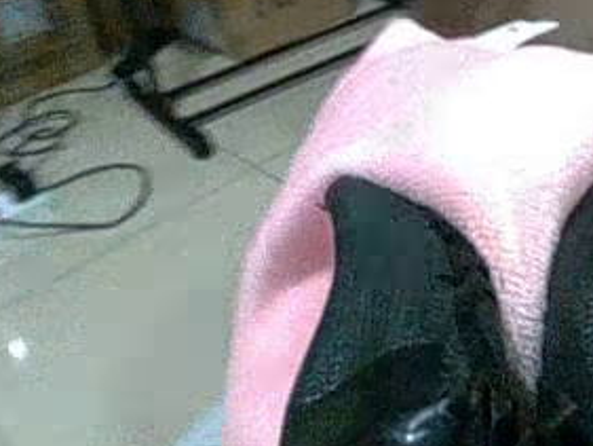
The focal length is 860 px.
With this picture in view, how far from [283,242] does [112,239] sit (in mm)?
1345

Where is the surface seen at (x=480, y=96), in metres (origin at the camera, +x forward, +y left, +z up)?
(0.085, -0.019, 0.013)

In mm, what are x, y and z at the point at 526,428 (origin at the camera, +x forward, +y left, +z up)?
(63, -17, -15)

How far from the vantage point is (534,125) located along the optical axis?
8.0 centimetres

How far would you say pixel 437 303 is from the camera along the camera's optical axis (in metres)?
0.065

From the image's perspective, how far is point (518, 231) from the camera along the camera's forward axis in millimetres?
72

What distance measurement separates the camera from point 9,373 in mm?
1226

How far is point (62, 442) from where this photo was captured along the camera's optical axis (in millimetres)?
1108

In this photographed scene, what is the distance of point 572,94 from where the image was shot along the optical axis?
0.085 metres

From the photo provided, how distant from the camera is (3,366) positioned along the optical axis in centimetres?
124.0

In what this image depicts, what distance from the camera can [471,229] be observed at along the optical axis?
0.237 ft

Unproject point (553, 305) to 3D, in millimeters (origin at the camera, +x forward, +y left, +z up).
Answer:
(67, -20, -7)

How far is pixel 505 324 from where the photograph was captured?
0.067 m
